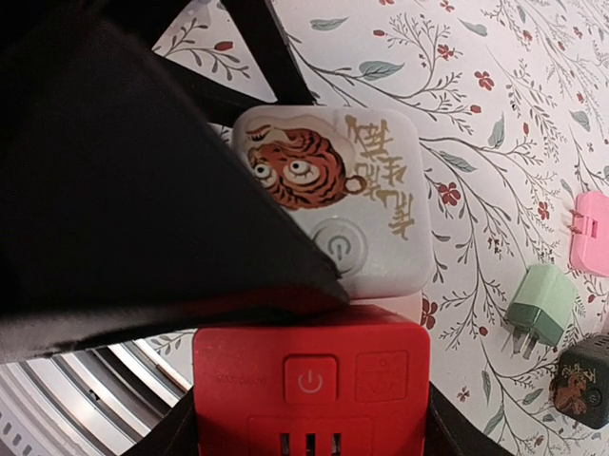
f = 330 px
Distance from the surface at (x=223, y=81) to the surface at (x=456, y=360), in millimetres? It's about 221 mm.
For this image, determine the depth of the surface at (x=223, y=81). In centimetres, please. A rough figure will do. Estimated at 17 cm.
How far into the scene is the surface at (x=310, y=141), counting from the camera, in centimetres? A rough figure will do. I'd say 9 cm.
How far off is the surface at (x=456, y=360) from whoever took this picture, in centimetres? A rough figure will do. Depth: 18 cm.
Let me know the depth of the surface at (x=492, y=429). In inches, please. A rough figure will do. Somewhere near 7 in.
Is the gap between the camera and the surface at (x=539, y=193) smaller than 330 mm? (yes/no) Yes
